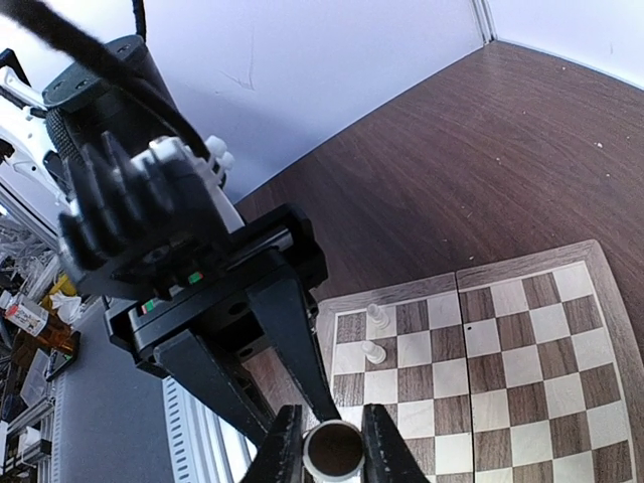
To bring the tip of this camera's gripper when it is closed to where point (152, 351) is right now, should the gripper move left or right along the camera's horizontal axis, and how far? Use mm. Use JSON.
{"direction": "left", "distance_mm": 70}

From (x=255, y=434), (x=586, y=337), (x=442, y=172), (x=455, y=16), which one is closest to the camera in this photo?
(x=255, y=434)

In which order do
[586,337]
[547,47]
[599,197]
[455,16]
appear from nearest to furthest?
1. [586,337]
2. [599,197]
3. [547,47]
4. [455,16]

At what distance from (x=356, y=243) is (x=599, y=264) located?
0.894 ft

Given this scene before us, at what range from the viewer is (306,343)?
119 mm

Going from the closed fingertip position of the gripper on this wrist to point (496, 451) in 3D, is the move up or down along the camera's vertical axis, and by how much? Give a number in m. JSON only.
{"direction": "down", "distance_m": 0.097}

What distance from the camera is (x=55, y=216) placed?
0.53 metres

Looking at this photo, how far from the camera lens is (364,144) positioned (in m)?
0.54

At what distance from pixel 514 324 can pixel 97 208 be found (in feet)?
0.93

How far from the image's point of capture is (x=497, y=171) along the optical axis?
379mm

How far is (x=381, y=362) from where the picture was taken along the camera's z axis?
0.28 m

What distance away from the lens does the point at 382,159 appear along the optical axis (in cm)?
49.1

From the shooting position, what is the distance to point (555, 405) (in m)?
0.19

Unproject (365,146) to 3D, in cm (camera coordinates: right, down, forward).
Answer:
(6.2, -14.8, 53.3)

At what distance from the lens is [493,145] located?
406mm

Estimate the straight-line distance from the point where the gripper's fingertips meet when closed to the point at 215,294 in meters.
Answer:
0.06

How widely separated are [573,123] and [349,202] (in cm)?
33.8

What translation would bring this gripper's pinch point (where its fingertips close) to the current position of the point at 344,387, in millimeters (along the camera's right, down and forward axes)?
(14, 76, 188)

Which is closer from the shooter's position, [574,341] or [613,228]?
[574,341]

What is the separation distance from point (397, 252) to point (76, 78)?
33.7 centimetres

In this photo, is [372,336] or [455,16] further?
[455,16]

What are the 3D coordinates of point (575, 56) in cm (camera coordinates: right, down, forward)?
(44.8, -32.8, 44.2)

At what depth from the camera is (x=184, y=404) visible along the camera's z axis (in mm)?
370

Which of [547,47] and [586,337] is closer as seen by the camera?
[586,337]

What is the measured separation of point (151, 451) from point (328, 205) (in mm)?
419

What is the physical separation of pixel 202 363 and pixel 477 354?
216mm

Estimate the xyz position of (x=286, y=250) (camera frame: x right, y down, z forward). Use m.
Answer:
(-0.018, 0.005, 0.147)
